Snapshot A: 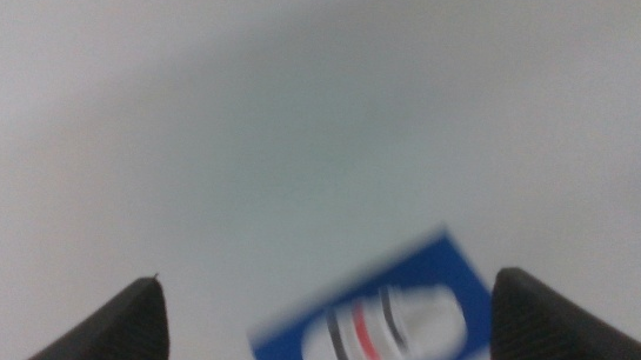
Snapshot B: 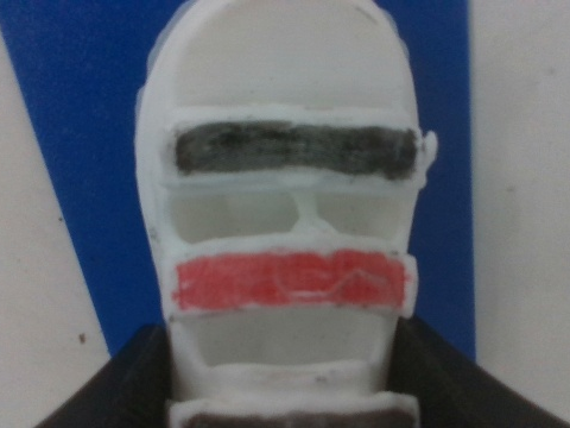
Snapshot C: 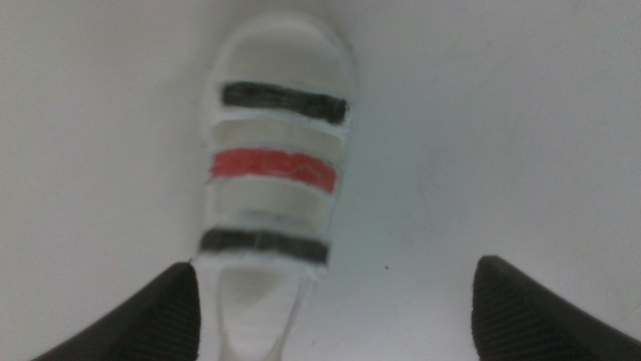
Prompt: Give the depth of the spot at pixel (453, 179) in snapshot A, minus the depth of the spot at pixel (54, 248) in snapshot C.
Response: 13.4 in

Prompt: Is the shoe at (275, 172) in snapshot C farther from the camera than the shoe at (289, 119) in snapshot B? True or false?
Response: True

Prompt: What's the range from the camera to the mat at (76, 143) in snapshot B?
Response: 5.4 in

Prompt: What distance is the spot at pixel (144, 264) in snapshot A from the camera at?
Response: 19.5 in

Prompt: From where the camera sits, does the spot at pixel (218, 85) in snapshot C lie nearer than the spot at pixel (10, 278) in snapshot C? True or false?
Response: True

